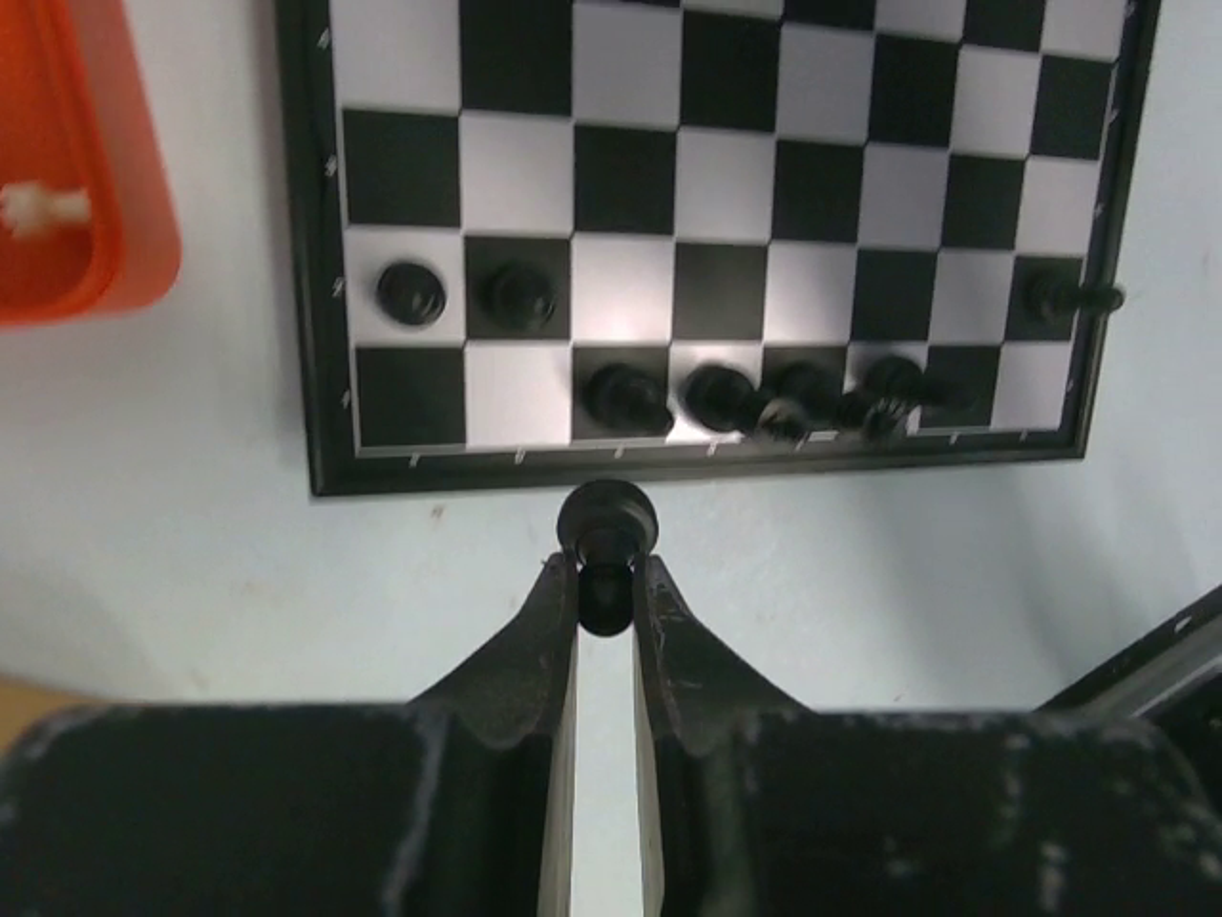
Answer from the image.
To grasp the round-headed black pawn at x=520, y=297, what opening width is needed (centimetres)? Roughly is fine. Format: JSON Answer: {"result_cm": 2}
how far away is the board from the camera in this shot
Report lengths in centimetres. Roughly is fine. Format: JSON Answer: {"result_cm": 26}
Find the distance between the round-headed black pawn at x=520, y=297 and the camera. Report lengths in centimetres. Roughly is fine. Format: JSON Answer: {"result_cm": 24}
